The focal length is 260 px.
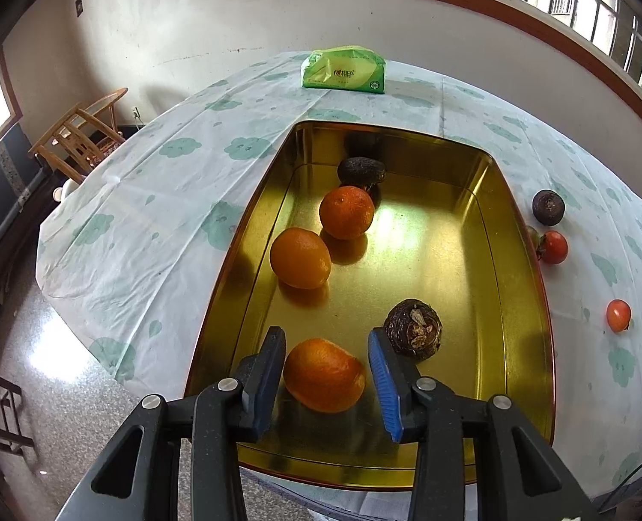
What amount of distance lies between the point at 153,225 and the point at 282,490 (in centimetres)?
23.3

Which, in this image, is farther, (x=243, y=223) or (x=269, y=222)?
(x=269, y=222)

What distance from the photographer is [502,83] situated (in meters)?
0.527

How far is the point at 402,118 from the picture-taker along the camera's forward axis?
0.306m

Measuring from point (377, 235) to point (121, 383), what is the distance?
0.220 metres

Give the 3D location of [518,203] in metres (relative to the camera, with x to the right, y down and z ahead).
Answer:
(0.211, -0.063, 0.220)

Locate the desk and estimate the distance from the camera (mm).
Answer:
(157, 182), 243 mm

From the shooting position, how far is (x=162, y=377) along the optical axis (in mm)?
136

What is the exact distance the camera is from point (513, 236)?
15.0 centimetres

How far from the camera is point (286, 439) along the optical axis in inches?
4.68

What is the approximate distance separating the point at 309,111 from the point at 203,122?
0.152 m

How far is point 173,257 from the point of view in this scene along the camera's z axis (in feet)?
0.610

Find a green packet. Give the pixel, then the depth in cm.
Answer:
(344,75), 34.2 cm

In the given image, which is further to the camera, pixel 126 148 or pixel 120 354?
pixel 126 148

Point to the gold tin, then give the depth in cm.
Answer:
(526,276), 12.9 cm

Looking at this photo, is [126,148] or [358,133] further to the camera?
[126,148]

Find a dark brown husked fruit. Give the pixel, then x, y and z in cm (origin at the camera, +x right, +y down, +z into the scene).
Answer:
[413,330], at (5.0, 3.7, 13.2)

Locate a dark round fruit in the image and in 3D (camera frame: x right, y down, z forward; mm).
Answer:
[548,208], at (235, -57, 194)

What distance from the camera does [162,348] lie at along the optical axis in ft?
0.482

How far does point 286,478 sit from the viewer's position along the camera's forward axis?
2.82 inches

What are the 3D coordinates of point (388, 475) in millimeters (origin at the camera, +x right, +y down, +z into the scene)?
(36, 115, 103)

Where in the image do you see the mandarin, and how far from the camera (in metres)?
[324,374], 0.097 metres

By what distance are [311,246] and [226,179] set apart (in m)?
0.138
